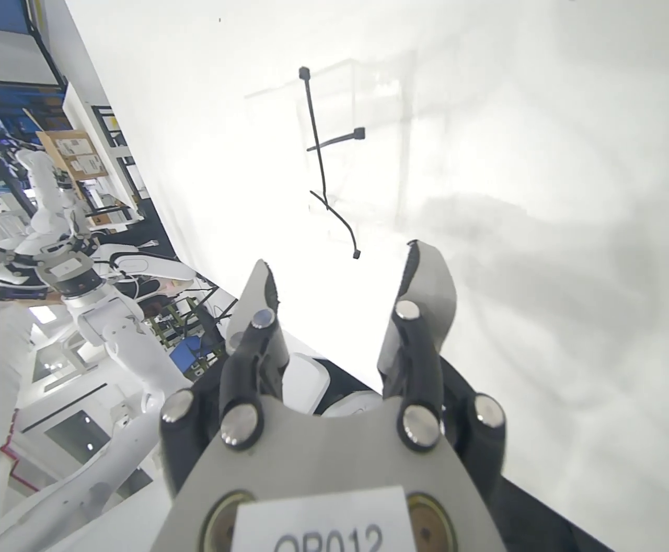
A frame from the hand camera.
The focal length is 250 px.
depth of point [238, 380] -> 6.8 cm
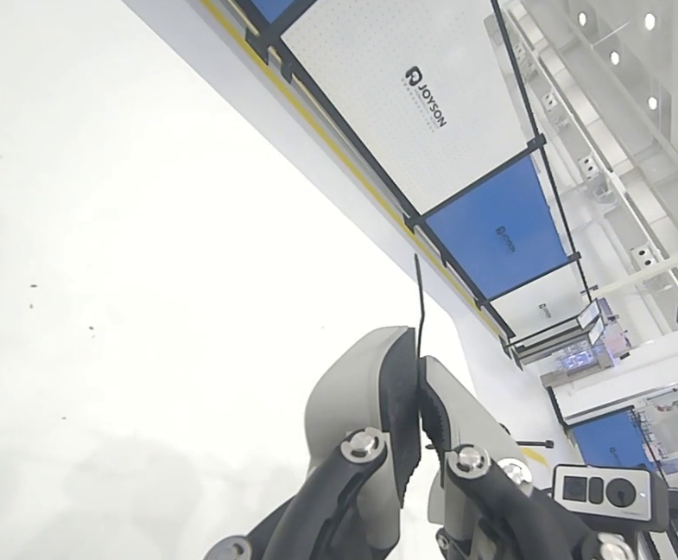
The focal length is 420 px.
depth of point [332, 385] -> 10.6 cm
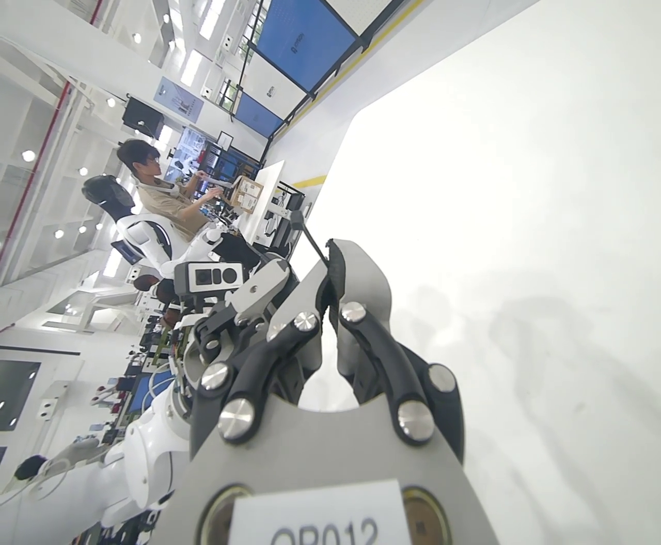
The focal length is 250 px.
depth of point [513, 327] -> 19.1 cm
